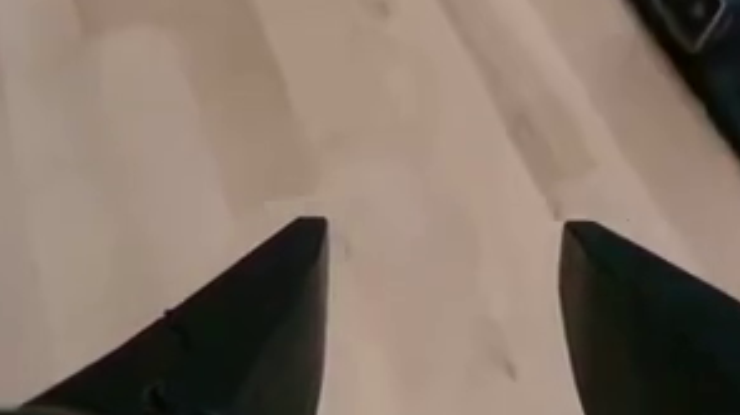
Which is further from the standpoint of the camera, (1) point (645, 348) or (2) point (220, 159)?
(2) point (220, 159)

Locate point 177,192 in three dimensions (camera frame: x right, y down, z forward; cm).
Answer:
(-9.7, -0.8, 40.7)

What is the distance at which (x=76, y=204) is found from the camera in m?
0.405

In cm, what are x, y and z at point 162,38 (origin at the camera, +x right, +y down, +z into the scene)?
(-11.7, -9.5, 44.6)

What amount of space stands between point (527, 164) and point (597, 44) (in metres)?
0.086

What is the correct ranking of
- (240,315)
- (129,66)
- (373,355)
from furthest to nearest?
(129,66)
(373,355)
(240,315)

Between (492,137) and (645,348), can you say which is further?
(492,137)

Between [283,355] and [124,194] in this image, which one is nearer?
[283,355]

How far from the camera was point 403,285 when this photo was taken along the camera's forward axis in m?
0.385

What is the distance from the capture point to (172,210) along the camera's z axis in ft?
1.322

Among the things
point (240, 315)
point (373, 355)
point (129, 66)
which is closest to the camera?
point (240, 315)

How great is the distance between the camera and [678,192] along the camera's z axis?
402mm

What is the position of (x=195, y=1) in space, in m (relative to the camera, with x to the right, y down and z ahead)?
(-0.101, -0.119, 0.457)

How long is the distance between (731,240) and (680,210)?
0.086ft

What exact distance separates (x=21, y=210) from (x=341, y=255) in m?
0.162

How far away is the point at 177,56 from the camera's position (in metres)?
0.441

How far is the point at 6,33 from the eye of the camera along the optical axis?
17.74 inches

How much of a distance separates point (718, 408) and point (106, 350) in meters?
0.342

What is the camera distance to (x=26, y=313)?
15.08 inches

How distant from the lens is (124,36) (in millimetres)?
448

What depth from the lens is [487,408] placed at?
1.188 ft

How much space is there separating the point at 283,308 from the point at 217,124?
0.350 metres
